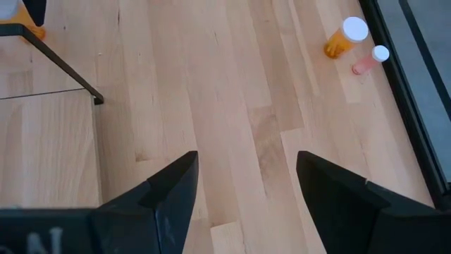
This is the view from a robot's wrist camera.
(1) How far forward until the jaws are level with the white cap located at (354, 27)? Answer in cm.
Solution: Close to 31.4 cm.
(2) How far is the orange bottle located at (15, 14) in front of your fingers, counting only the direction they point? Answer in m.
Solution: 0.261 m ahead.
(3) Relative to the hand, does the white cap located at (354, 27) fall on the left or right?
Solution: Easy: right.
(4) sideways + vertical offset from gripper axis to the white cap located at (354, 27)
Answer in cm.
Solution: You'd move 20.3 cm right and 7.7 cm up.
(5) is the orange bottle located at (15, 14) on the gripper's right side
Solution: no
